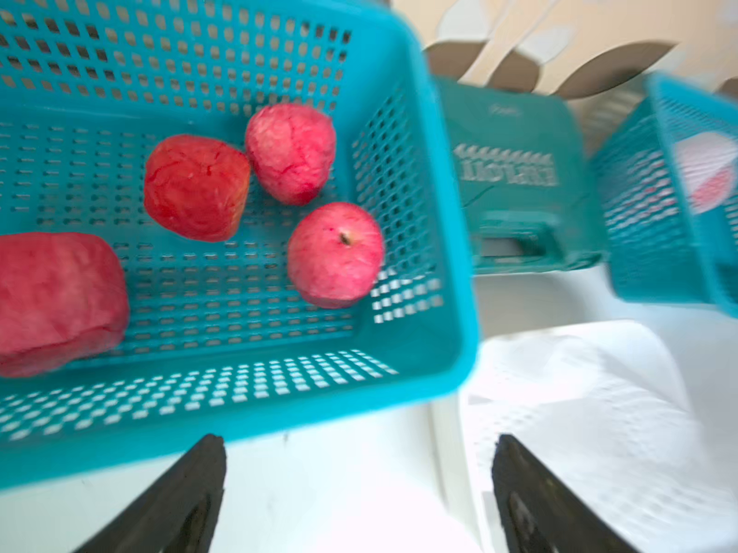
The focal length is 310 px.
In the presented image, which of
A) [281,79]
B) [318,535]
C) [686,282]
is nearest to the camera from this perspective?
[318,535]

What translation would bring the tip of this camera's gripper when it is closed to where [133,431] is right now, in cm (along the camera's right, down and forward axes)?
(-9.2, 0.9, 2.7)

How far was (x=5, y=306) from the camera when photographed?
0.15 m

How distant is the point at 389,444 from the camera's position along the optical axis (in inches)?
10.16

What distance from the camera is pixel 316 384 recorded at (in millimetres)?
169

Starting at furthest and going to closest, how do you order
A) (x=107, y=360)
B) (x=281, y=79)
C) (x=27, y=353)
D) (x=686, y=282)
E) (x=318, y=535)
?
(x=686, y=282) → (x=281, y=79) → (x=318, y=535) → (x=107, y=360) → (x=27, y=353)

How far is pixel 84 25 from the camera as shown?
195 millimetres

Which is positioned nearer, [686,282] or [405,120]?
[405,120]

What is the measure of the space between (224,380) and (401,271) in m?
0.14

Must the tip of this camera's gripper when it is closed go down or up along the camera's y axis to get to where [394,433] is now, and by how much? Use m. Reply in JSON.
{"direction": "down", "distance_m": 0.074}

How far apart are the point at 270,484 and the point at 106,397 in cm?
12.4

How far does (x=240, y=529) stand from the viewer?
21.1 cm

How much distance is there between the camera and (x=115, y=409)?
0.14 m

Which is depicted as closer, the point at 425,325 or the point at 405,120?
the point at 425,325

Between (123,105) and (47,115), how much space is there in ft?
0.17

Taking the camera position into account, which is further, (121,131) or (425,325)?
(121,131)

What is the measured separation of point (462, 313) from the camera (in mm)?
190

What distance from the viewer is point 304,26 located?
229mm

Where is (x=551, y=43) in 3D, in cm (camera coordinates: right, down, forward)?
(18.8, -22.6, 32.4)

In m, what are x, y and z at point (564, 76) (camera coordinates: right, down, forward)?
(0.230, -0.221, 0.370)

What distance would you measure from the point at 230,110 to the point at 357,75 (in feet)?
0.37

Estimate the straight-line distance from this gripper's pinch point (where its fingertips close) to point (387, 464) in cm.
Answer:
18.5

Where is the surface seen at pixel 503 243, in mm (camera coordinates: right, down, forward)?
(142, -33, 332)

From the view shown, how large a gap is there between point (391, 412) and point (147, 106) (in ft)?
1.03

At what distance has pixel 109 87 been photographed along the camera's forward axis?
0.759 ft

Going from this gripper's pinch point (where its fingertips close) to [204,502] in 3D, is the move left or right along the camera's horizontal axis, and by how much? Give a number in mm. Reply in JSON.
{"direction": "left", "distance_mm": 42}

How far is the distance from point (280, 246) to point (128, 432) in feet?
0.54
